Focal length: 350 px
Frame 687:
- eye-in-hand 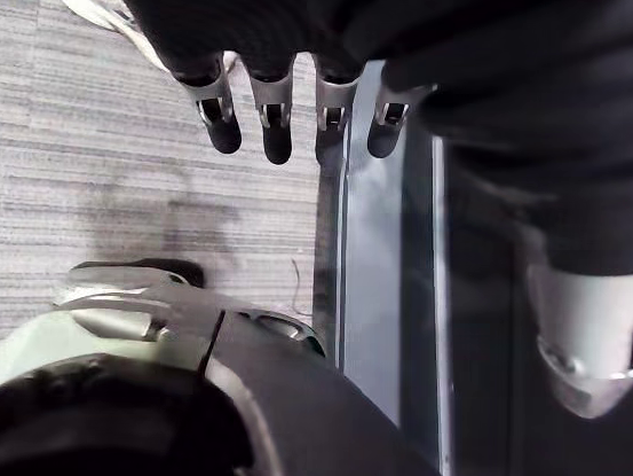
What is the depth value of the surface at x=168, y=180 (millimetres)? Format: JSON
{"value_mm": 541}
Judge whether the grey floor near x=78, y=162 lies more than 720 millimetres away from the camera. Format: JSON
{"value": false}
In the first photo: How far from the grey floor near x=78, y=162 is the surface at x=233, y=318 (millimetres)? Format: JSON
{"value_mm": 488}
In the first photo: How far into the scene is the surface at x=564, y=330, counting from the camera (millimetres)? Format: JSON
{"value_mm": 85}
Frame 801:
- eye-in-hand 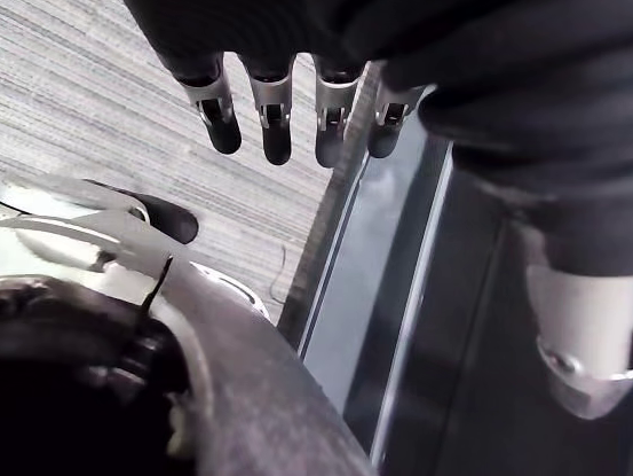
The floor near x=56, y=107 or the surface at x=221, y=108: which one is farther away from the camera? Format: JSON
{"value": "floor near x=56, y=107"}
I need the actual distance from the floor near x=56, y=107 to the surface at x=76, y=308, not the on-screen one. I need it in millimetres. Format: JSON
{"value_mm": 510}
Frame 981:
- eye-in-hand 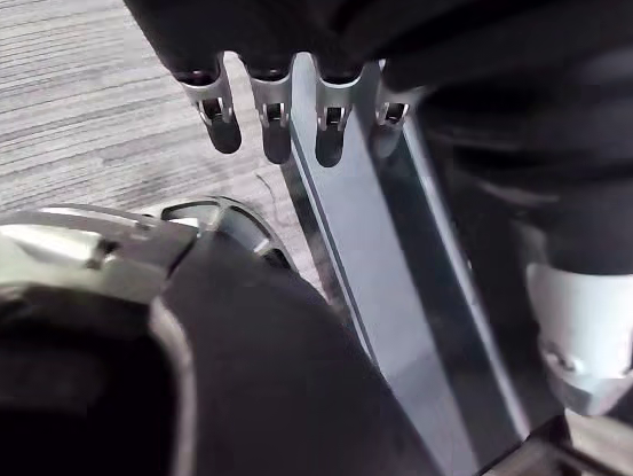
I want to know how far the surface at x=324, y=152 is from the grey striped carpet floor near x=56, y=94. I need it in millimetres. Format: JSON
{"value_mm": 511}
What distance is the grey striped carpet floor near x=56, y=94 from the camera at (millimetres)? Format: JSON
{"value_mm": 483}
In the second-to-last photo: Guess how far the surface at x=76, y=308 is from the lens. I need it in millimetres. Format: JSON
{"value_mm": 112}
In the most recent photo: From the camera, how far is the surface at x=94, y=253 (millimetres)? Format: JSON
{"value_mm": 96}
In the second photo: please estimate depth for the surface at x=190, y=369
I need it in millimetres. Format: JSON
{"value_mm": 93}
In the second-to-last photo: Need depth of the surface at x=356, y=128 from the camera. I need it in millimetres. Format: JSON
{"value_mm": 674}
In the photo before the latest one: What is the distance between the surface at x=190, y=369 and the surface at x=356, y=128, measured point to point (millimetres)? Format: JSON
{"value_mm": 641}
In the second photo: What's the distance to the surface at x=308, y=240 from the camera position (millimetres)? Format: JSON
{"value_mm": 647}
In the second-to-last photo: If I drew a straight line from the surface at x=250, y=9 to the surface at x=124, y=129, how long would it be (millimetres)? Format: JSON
{"value_mm": 536}
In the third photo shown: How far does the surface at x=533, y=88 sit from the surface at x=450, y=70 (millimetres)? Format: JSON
{"value_mm": 14}
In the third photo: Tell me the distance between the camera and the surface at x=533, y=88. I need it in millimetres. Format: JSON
{"value_mm": 56}
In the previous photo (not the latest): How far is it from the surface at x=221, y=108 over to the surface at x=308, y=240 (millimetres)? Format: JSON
{"value_mm": 513}
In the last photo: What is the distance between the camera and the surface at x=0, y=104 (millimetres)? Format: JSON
{"value_mm": 463}
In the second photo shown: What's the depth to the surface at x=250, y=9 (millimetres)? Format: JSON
{"value_mm": 70}
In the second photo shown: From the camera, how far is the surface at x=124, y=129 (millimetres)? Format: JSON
{"value_mm": 519}
